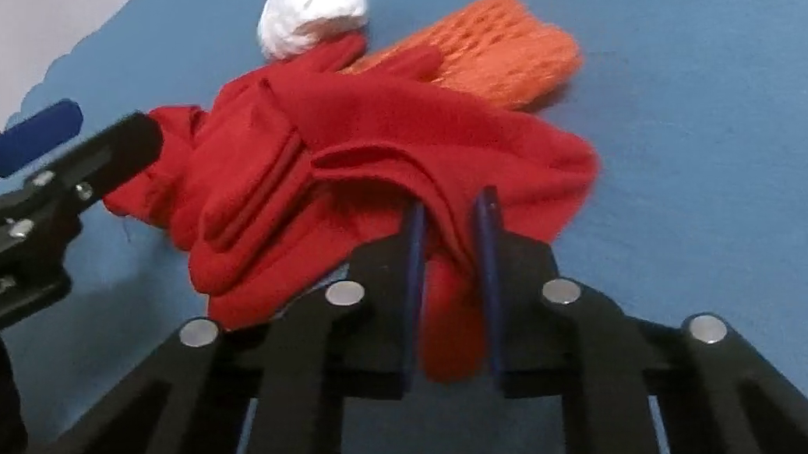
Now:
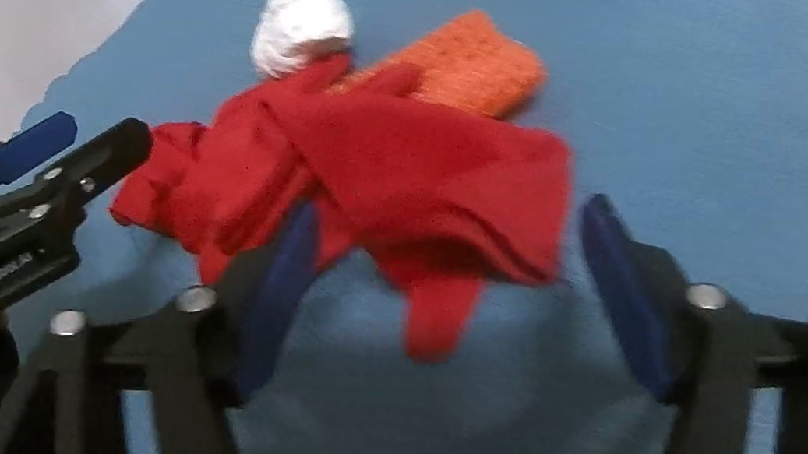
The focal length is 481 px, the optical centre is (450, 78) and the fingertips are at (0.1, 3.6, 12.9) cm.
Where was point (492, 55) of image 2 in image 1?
[521, 38]
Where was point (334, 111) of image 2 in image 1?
[342, 96]
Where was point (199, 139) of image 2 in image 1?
[198, 124]
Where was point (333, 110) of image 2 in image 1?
[341, 94]
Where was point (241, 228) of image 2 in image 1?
[235, 222]
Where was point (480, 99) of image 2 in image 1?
[507, 85]
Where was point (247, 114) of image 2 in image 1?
[248, 98]
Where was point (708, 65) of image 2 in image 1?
[751, 56]
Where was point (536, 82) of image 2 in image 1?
[571, 67]
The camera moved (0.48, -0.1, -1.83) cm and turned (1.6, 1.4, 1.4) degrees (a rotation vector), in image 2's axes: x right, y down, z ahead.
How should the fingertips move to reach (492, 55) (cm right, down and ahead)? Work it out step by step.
Same point in image 1: (521, 38)
Lens distortion: too large to triangulate
Estimated depth ≈ 19.2 cm
Right of the camera = (x - centre x) · depth / focal length = (492 - 450) · 19.2 / 481 = 1.7 cm
Down from the camera = (y - centre y) · depth / focal length = (55 - 78) · 19.2 / 481 = -0.9 cm
Offset = (right, down, depth) - fingertips = (1.7, -0.9, 19.2) - (0.1, 3.6, 12.9) = (1.6, -4.5, 6.3) cm
Between the fingers? no
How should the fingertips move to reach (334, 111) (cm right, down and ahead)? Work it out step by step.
Same point in image 1: (342, 96)
Lens distortion: small
With the camera's turn undone = (342, 96) rotated by (-1.6, -1.4, -1.4) degrees = (330, 112)
Parallax in x = 330 - 334 = -4 px, too small to triangulate
Estimated depth ≈ 15.5 cm
Right of the camera = (x - centre x) · depth / focal length = (334 - 450) · 15.5 / 481 = -3.7 cm
Down from the camera = (y - centre y) · depth / focal length = (111 - 78) · 15.5 / 481 = 1.1 cm
Offset = (right, down, depth) - fingertips = (-3.7, 1.1, 15.5) - (0.1, 3.6, 12.9) = (-3.8, -2.5, 2.6) cm
Between the fingers? no
